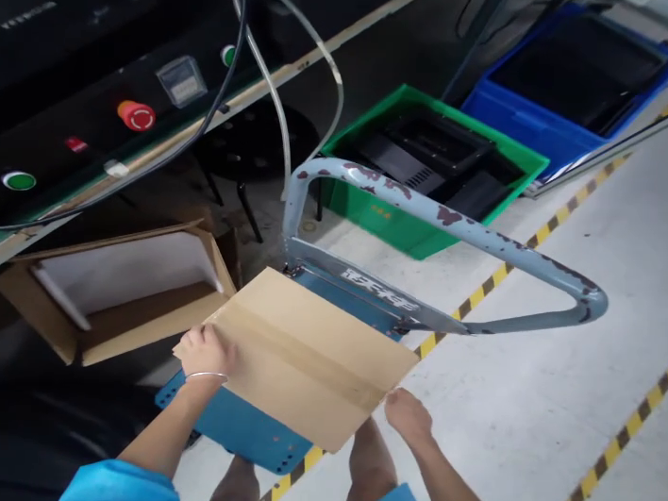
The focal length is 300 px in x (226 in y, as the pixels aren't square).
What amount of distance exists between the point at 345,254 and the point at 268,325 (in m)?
0.703

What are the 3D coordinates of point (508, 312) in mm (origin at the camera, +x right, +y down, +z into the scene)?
(673, 318, 1171)

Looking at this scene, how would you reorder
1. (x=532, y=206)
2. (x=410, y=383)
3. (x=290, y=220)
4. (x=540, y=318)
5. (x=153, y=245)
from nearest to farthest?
1. (x=540, y=318)
2. (x=290, y=220)
3. (x=153, y=245)
4. (x=410, y=383)
5. (x=532, y=206)

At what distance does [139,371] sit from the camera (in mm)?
964

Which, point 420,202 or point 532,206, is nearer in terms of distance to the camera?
point 420,202

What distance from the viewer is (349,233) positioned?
3.963 feet

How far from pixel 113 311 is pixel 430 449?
90.6 cm

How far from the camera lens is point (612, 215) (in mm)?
1366

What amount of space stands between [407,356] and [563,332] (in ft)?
3.466

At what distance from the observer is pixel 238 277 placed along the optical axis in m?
0.786

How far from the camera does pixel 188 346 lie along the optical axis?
17.52 inches

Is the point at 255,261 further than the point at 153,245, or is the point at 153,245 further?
the point at 255,261

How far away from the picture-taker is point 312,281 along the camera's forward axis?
924 mm

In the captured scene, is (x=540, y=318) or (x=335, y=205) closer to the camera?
(x=540, y=318)

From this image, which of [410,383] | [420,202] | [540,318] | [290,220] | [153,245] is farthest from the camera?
[410,383]

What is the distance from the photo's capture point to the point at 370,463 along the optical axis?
622 mm

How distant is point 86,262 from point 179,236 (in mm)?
260

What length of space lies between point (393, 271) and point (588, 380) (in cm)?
95.9

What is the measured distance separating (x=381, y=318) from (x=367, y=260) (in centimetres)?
38.5

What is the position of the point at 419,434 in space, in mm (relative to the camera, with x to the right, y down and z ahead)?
(118, 333, 380)

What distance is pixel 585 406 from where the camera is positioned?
1128mm

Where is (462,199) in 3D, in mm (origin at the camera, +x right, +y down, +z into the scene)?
(359, -185, 898)

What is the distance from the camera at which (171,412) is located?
0.322m
